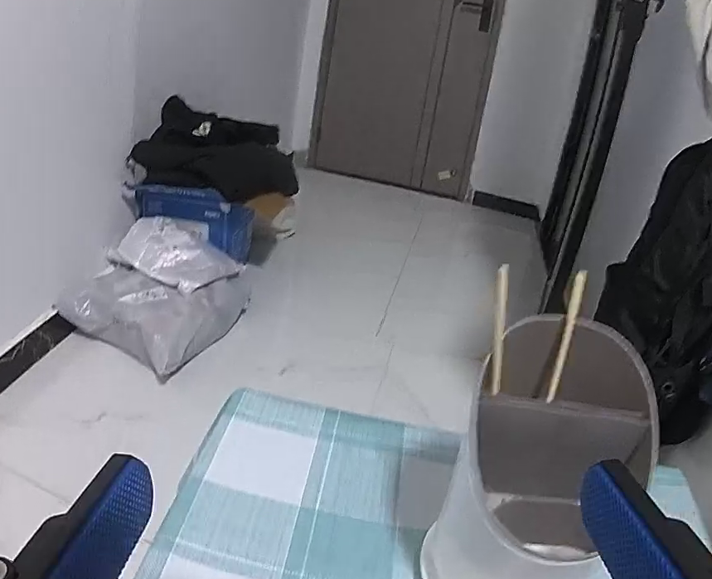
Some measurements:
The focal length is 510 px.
Query: distance from camera to the spot at pixel (x=428, y=286)?
(a) 125.3 inches
(b) 238.2 inches
(c) 65.9 inches
Result: (c)
Query: How much further away from here is the spot at pixel (x=27, y=244) than the spot at pixel (x=657, y=203)?
(a) 5.8 inches
(b) 2.9 inches
(c) 11.9 inches
Result: (c)
Query: Between the spot at pixel (x=616, y=148) and the spot at pixel (x=392, y=56), which is at greater depth?
(a) the spot at pixel (x=616, y=148)
(b) the spot at pixel (x=392, y=56)
Result: (b)
Query: depth from camera for the spot at pixel (x=382, y=524)
(a) 2.8 inches
(b) 8.0 inches
(c) 4.7 inches
(d) 13.6 inches
Result: (d)
